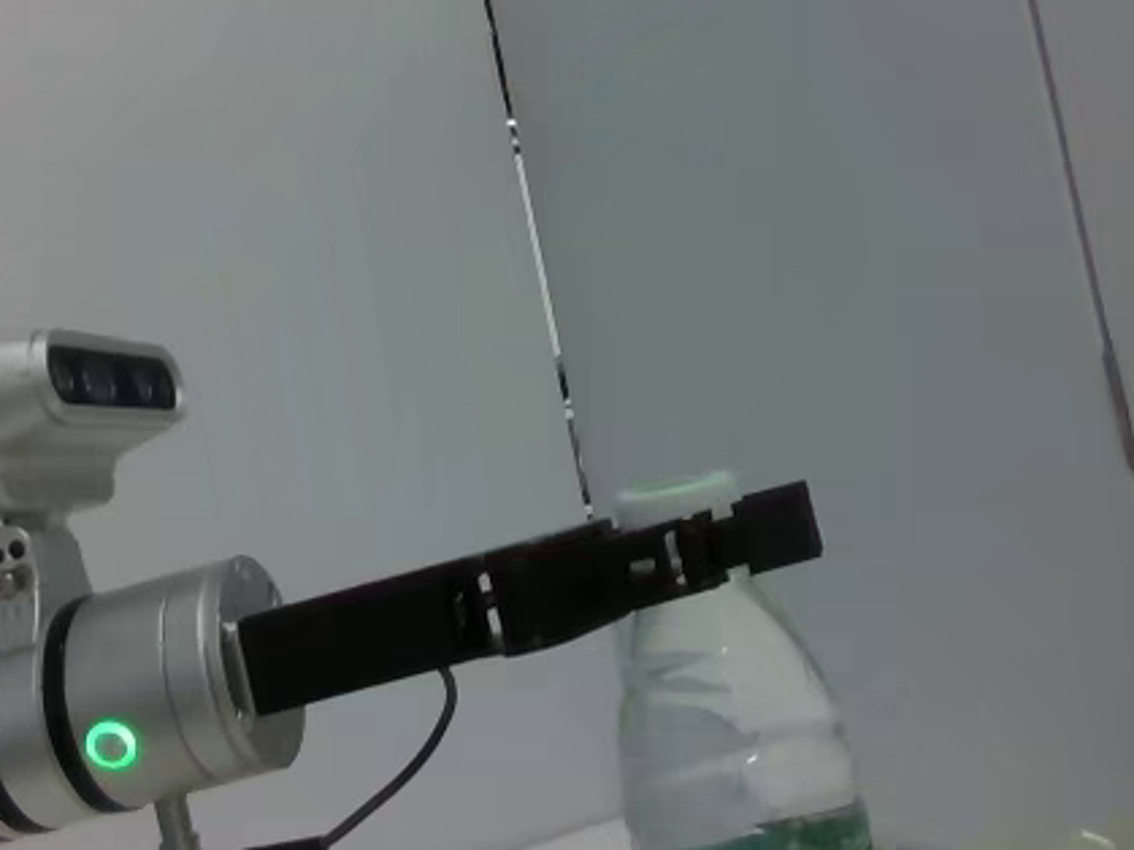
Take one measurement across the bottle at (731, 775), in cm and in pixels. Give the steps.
Actual span ≈ 5.8 cm
Endpoints: (627, 798), (849, 749)
Apparent span = √((849 − 627)² + (798 − 749)²) = 227 px
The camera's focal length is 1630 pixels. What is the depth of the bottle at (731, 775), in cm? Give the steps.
Depth = focal length × actual span / apparent span = 1630 × 5.8 / 227 = 41.6 cm
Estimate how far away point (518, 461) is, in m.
0.95
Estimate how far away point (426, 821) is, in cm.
88.4
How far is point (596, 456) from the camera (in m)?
0.95
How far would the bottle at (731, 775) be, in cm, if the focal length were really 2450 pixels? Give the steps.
Depth = focal length × actual span / apparent span = 2450 × 5.8 / 227 = 62.6 cm
